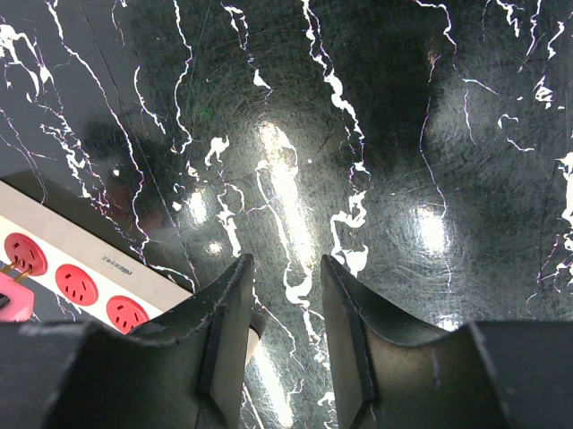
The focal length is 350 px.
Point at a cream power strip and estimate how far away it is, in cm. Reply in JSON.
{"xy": [74, 264], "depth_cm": 24.9}
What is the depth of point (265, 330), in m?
0.265
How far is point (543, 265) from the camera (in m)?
0.188
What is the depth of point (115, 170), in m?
0.240
